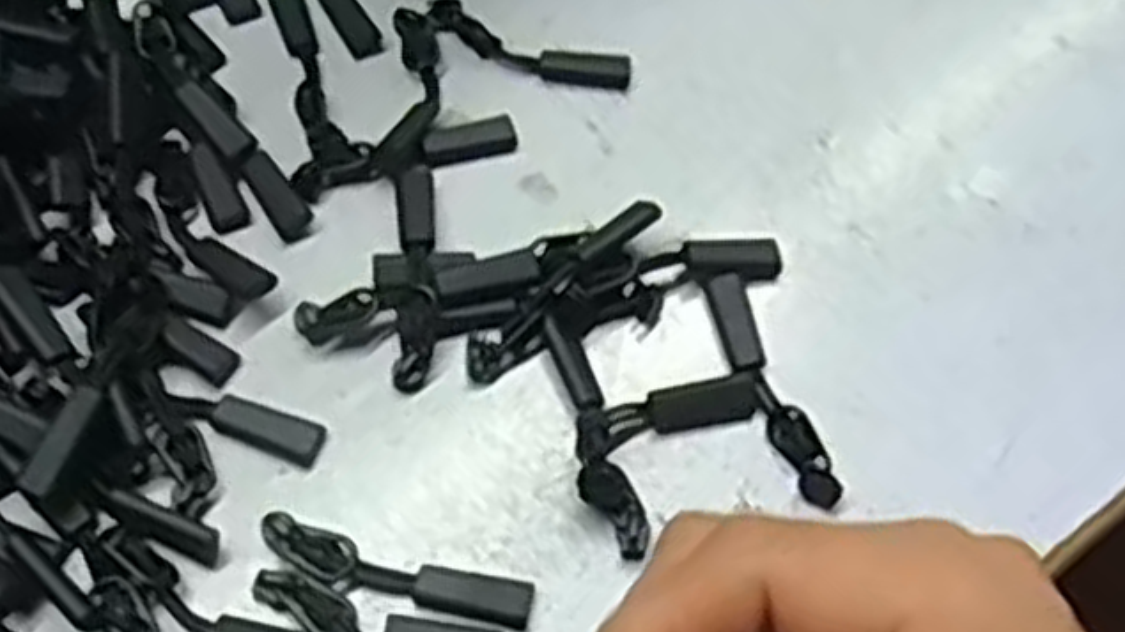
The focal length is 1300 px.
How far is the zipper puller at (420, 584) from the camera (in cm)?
26.3
